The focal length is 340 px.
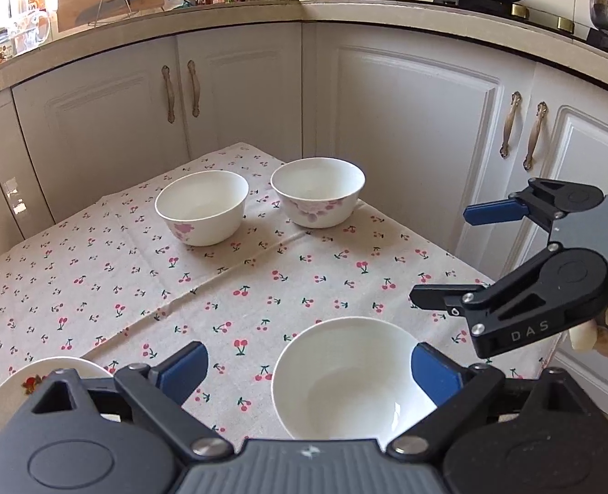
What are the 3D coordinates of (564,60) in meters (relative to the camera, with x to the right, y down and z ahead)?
(0.427, -0.319, 0.378)

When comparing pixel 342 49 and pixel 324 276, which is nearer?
pixel 324 276

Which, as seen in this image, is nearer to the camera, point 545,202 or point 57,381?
point 57,381

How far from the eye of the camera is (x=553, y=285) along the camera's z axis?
139 mm

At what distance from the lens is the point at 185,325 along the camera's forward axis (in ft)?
0.990

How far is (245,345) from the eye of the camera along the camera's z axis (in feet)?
0.941

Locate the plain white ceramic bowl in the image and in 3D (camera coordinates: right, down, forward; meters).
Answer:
(351, 378), at (0.037, 0.103, 0.252)

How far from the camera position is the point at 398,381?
240mm

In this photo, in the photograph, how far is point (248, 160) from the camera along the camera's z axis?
568mm

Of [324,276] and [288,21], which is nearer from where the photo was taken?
[324,276]

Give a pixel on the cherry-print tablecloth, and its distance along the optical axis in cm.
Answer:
[222, 278], 34.8 cm

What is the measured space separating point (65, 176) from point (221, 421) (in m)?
0.670

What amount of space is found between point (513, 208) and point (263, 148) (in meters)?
0.841

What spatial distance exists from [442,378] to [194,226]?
301 millimetres

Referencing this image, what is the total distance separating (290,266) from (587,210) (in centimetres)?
28.5

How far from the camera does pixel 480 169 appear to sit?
661 mm

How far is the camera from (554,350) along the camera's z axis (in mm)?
264

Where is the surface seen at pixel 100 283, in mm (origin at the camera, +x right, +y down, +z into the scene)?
(-238, 40, 347)

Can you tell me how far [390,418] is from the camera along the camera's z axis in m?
0.229
